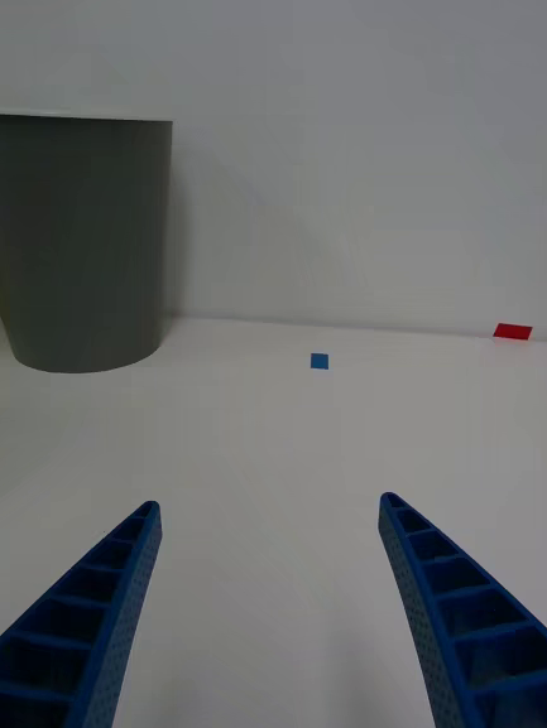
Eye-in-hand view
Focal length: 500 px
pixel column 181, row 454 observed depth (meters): 0.39
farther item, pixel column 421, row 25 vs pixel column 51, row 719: pixel column 421, row 25
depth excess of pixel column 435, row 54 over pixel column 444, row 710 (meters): 0.40
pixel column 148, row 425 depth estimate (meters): 0.43
